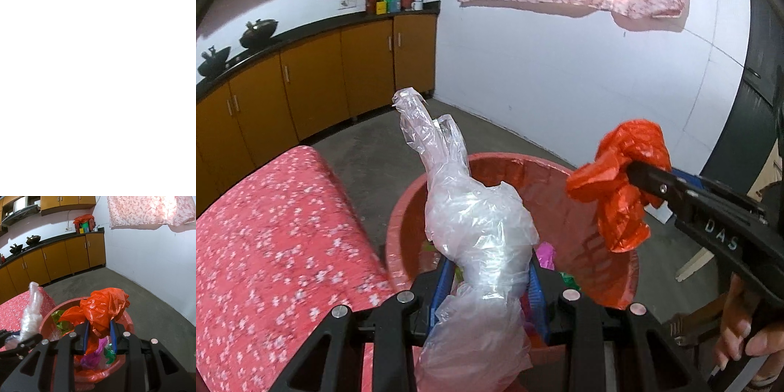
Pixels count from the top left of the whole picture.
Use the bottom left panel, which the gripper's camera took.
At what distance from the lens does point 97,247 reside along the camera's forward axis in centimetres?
163.7

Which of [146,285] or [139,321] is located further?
[146,285]

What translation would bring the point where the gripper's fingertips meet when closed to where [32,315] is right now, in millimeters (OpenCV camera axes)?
(-126, 3, 10)

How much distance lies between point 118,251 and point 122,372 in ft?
5.132

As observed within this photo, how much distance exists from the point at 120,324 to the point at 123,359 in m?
0.123

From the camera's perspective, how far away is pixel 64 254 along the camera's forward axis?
4.736 ft

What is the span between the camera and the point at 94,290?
1298mm

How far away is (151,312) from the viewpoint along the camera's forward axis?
2.790ft

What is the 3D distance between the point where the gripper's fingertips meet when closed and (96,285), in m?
1.266

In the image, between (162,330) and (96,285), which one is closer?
(162,330)

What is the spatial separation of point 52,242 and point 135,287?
150.6cm

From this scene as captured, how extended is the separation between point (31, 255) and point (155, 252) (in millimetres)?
1792

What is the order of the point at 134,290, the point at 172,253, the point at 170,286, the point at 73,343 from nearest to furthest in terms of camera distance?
the point at 73,343
the point at 172,253
the point at 170,286
the point at 134,290

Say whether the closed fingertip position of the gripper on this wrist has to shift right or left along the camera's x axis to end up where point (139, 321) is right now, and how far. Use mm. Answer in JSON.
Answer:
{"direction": "right", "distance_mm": 392}

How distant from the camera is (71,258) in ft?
5.029

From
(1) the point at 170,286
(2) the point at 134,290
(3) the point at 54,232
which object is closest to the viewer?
(1) the point at 170,286

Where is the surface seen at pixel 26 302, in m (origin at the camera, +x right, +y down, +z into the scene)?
(-0.356, 0.043, 0.354)

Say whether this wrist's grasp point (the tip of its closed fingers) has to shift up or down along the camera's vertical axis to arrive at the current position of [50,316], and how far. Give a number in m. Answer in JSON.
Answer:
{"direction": "down", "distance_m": 0.040}

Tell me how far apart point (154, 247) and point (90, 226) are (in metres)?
1.461

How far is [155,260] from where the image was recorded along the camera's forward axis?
0.859 meters

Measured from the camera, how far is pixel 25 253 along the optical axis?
3.544ft

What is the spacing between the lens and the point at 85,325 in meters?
0.089

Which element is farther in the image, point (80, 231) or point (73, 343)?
point (80, 231)

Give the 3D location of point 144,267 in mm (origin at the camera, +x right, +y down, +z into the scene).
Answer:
(601, -339, 1055)

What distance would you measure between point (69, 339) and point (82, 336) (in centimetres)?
1.2

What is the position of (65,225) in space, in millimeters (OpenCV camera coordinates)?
(-744, -1530, 1560)

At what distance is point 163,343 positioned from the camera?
1.798ft
